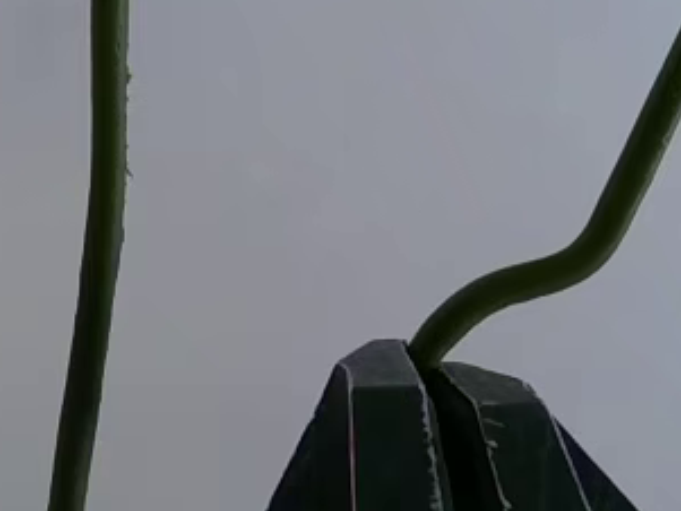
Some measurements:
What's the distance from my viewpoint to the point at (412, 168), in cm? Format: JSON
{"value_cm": 70}
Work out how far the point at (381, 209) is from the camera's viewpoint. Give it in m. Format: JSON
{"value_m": 0.69}
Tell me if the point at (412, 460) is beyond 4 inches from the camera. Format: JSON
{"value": false}
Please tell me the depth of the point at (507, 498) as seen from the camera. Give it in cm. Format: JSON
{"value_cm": 7}
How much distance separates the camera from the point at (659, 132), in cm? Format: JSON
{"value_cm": 9}
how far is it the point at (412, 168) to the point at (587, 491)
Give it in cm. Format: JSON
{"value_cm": 64}
